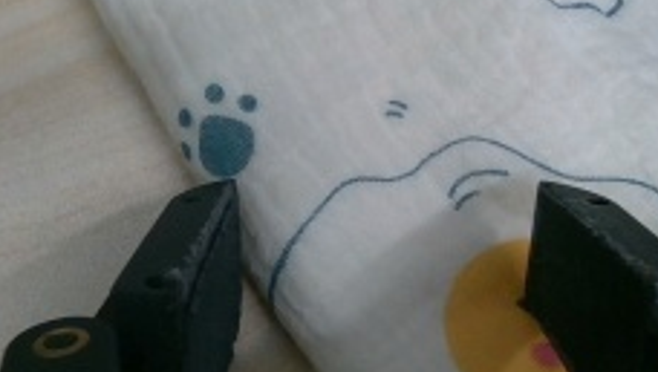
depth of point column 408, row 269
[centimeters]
Its depth is about 10.6 centimeters.
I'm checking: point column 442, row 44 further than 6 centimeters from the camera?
Yes
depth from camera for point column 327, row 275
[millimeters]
104 millimeters, roughly.
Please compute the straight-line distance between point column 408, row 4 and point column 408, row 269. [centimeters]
It comes to 5.0 centimeters.
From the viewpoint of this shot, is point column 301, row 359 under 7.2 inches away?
Yes
